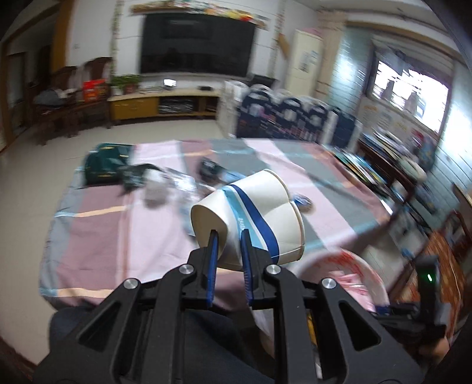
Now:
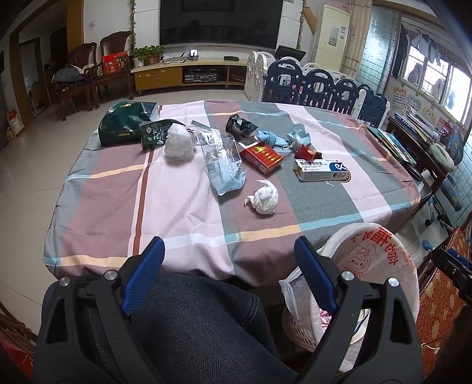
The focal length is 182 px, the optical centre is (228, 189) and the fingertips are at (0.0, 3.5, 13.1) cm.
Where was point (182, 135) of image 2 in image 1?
[157, 181]
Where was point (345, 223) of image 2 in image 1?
[308, 252]
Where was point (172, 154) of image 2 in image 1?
[149, 198]
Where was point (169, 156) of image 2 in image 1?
[147, 199]
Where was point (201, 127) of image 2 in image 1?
[175, 174]
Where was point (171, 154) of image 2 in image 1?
[149, 197]
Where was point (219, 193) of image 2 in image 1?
[192, 234]
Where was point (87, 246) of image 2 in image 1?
[80, 280]
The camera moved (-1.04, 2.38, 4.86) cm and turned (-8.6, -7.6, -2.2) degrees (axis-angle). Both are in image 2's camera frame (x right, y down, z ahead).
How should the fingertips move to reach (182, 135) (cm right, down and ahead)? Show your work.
In image 1: (157, 181)
Lens distortion: too large to triangulate
Estimated depth ≈ 32.3 cm
Right of the camera ≈ -8.7 cm
Down from the camera ≈ -10.2 cm
Offset = (right, down, depth) − fingertips = (-8.7, -10.2, 32.3) − (0.0, 3.5, 13.1) = (-8.7, -13.7, 19.2) cm
Would the fingertips close on that exact spot? no
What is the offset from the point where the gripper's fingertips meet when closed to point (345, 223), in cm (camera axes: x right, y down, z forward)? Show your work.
In image 1: (308, 252)
Lens distortion: too large to triangulate
Estimated depth ≈ 28.0 cm
Right of the camera ≈ 21.5 cm
Down from the camera ≈ 6.2 cm
Offset = (right, down, depth) − fingertips = (21.5, 6.2, 28.0) − (0.0, 3.5, 13.1) = (21.5, 2.7, 14.9) cm
Would the fingertips close on that exact spot? no
